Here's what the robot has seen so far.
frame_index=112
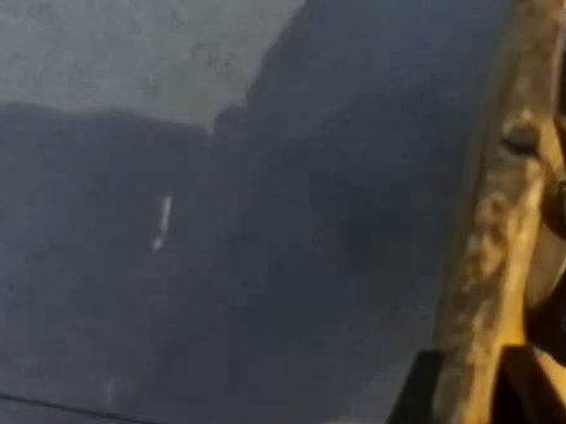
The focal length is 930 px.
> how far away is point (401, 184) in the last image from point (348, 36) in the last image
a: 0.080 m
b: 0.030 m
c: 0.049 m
c: 0.049 m
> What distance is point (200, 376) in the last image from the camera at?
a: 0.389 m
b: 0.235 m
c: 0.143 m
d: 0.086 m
b: 0.235 m
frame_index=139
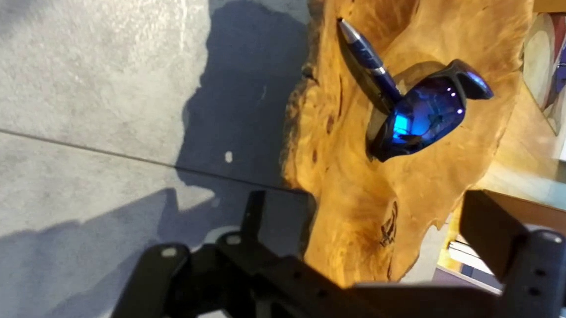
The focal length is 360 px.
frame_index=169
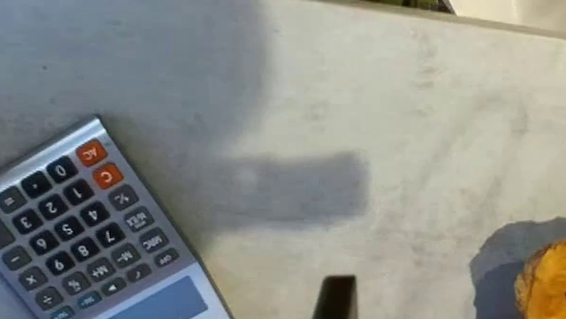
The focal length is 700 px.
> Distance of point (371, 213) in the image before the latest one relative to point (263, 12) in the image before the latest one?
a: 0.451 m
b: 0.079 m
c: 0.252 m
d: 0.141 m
d: 0.141 m
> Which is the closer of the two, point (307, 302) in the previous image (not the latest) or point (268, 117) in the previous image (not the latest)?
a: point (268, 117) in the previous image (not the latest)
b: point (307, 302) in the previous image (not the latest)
b: point (307, 302) in the previous image (not the latest)
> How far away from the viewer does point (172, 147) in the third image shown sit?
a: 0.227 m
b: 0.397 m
b: 0.397 m
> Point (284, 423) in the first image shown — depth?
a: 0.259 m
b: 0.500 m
a: 0.259 m
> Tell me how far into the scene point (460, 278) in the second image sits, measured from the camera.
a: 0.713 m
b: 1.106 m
b: 1.106 m
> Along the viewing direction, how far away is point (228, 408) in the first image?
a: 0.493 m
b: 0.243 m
b: 0.243 m
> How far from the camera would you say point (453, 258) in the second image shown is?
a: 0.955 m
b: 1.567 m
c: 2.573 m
c: 2.573 m
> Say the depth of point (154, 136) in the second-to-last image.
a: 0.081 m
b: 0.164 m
b: 0.164 m
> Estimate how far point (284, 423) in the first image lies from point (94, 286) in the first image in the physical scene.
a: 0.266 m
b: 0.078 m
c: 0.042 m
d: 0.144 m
b: 0.078 m
